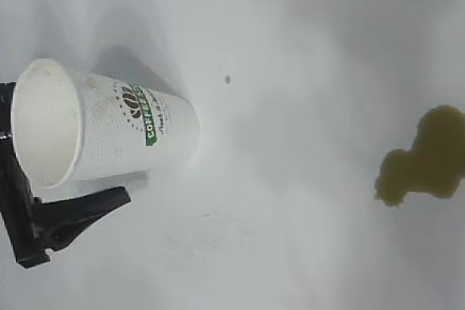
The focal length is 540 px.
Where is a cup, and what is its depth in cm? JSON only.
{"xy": [83, 126], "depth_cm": 32.5}
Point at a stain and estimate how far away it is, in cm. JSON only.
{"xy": [443, 157], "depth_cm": 31.2}
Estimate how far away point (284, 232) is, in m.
0.392
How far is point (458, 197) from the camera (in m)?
0.310
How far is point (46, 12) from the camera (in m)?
0.541
